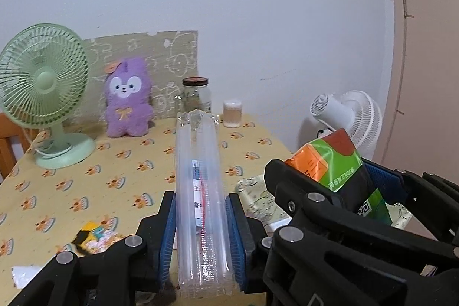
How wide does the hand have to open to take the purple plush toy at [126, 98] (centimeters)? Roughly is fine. It measures about 12 cm.
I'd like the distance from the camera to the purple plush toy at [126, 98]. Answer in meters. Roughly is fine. 0.59 m from the camera.
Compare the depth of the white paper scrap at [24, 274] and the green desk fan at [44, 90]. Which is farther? That would be the green desk fan.
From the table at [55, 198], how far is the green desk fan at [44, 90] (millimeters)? ~208 mm
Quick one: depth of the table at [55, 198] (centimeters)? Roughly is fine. 36 cm.
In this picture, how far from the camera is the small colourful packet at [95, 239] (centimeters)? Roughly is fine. The depth is 26 cm.
